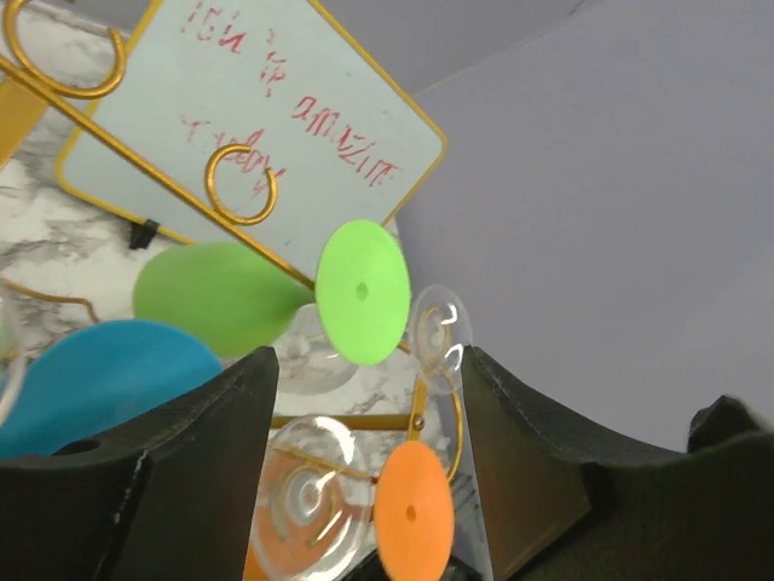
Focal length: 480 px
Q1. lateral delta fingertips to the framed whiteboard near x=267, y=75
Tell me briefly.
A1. Estimate: 0.112 m to the left.

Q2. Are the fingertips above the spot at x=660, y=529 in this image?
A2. Yes.

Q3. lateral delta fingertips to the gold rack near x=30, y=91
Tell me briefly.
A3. Estimate: 0.106 m to the left.

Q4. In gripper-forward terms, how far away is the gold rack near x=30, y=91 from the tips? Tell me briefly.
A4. Something like 0.063 m.

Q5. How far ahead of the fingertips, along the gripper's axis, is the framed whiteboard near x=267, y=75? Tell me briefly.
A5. 0.376 m from the fingertips.

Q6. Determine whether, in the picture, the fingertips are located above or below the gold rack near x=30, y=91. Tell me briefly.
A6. In the picture, the fingertips are below the gold rack near x=30, y=91.

